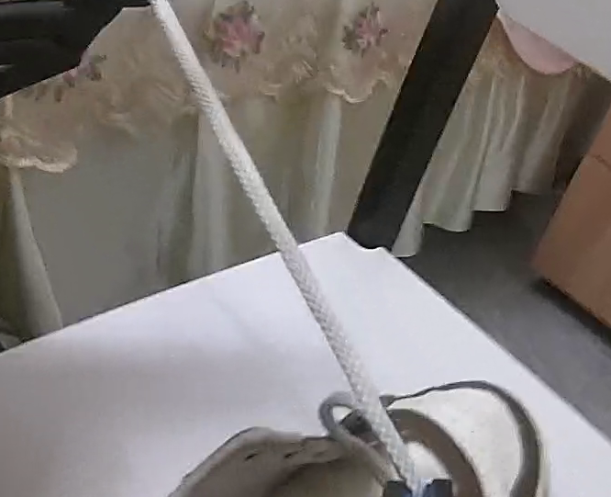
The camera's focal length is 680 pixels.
From the lens, the spot at pixel (555, 183) is about 122.8 centimetres away.
The spot at pixel (260, 137) and the spot at pixel (283, 78) sit about 5.8 centimetres from each other.
Between the spot at pixel (283, 78) and the spot at pixel (210, 345), the lens is nearest to the spot at pixel (210, 345).
By my estimate, the spot at pixel (263, 329) is 40.2 centimetres from the camera.
